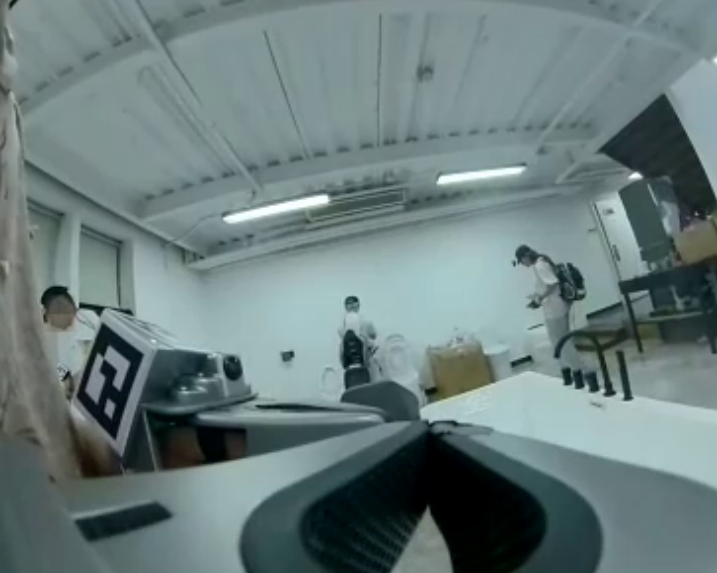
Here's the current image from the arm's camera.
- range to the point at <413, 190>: 415.1 centimeters.
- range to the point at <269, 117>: 237.1 centimeters.
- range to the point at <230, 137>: 249.7 centimeters.
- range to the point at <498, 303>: 415.2 centimeters.
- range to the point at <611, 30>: 124.8 centimeters.
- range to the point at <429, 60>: 192.5 centimeters.
